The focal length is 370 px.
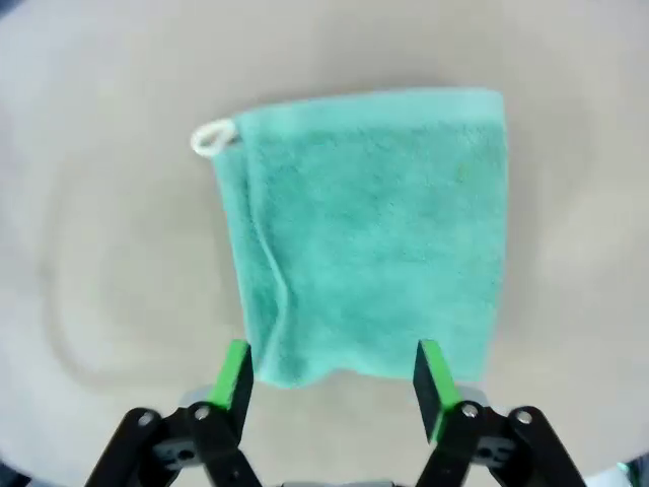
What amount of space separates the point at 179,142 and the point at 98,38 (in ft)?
0.39

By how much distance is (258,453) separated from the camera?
303 mm

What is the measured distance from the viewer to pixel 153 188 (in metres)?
0.24

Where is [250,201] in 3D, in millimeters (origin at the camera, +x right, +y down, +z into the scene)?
(-45, -30, 215)

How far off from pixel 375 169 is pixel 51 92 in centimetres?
26.9

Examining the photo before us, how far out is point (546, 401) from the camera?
0.891 feet

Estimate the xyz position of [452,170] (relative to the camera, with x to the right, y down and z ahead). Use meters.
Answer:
(0.072, -0.046, 0.196)

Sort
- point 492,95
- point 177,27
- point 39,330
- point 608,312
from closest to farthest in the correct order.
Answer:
point 492,95 < point 177,27 < point 608,312 < point 39,330

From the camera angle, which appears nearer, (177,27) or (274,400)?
(177,27)

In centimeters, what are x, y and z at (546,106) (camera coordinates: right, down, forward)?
(15.2, -10.1, 20.9)

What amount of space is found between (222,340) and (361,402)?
12.0cm

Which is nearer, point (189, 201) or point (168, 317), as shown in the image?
point (189, 201)

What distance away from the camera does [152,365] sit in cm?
28.3

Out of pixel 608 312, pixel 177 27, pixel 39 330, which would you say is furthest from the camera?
pixel 39 330

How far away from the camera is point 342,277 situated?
220mm

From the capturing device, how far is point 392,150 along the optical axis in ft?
0.65

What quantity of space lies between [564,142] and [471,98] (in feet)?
0.30

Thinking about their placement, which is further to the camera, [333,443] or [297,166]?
[333,443]

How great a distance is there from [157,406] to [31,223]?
0.20 metres

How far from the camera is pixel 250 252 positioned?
22.4 cm

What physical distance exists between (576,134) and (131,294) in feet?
1.18

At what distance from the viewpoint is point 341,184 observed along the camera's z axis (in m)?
0.21

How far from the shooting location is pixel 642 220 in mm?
223
